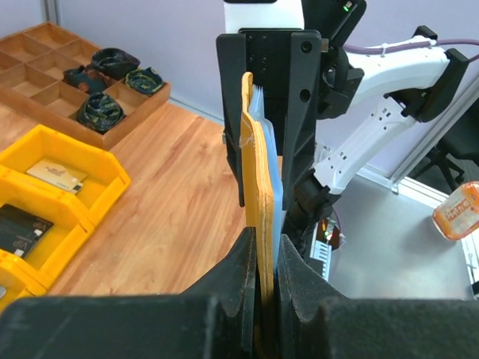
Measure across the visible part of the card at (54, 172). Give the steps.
Real size ≈ 9.4 cm
Opposite edges: (35, 164), (83, 185)
Apparent size = √((83 − 35)² + (185 − 164)²) = 52 px
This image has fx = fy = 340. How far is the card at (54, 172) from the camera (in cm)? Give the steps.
Depth = focal length × real size ÷ apparent size = 340 × 9.4 ÷ 52 = 61.5 cm
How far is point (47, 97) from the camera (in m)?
0.726
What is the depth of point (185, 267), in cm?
61.4
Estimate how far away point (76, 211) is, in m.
0.538
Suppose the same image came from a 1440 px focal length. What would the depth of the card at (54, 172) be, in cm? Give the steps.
Depth = focal length × real size ÷ apparent size = 1440 × 9.4 ÷ 52 = 260.3 cm
